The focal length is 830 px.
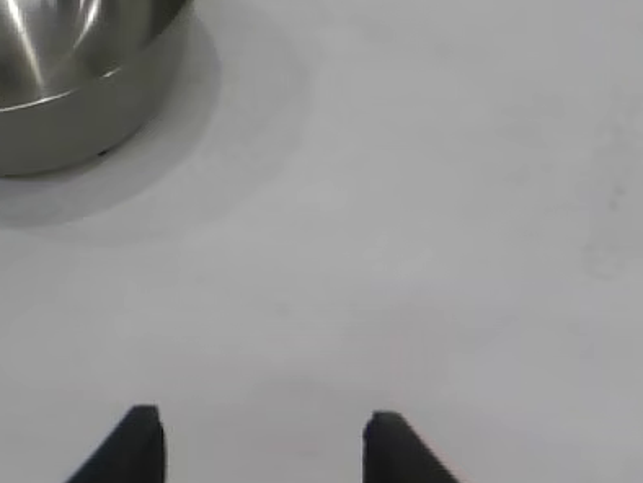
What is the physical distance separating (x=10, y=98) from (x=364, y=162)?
202 mm

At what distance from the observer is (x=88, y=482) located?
94 millimetres

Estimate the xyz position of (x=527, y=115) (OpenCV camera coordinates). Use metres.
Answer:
(0.109, -0.067, 0.456)

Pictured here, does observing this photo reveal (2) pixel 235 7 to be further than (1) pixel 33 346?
Yes

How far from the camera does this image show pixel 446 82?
1.546 ft

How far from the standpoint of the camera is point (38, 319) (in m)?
0.376

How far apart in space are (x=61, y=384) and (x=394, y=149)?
8.05 inches

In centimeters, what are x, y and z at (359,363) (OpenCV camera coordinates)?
(1.7, 5.3, 36.5)

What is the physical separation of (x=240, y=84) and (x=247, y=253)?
0.118 meters

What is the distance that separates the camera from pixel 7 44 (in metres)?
0.476

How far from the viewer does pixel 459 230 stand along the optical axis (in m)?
0.409

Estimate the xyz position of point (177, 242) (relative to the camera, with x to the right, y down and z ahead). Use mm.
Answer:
(-70, 0, 403)

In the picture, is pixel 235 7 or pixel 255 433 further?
pixel 235 7

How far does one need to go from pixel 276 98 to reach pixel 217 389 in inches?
7.07

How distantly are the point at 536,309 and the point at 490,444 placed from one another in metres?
0.071

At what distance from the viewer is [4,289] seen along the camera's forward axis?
1.266 ft

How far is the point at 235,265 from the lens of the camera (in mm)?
396

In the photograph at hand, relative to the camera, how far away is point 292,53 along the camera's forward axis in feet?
1.593

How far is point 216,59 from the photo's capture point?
483mm

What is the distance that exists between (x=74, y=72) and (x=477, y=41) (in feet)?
0.761

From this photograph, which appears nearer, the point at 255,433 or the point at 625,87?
the point at 255,433
